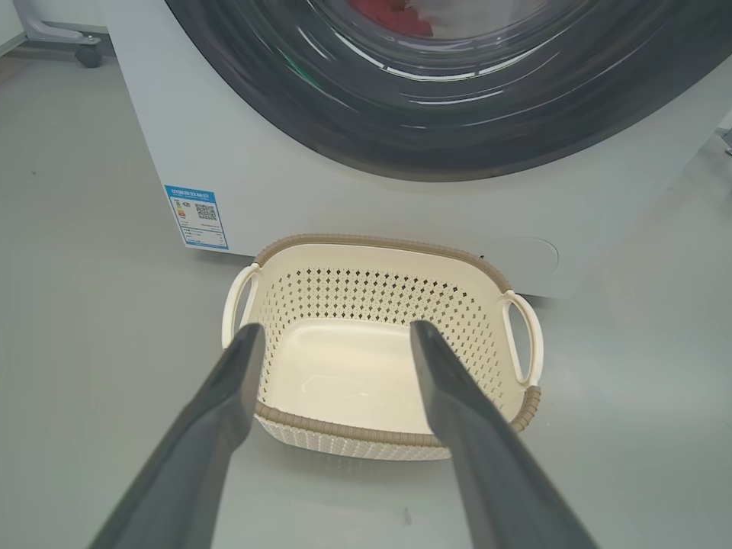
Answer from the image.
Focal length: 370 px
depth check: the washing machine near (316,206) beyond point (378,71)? Yes
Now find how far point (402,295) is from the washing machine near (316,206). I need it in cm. 13.9 cm
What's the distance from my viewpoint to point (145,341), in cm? 42.5 cm
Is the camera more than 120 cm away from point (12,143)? No
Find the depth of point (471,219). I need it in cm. 41.3 cm
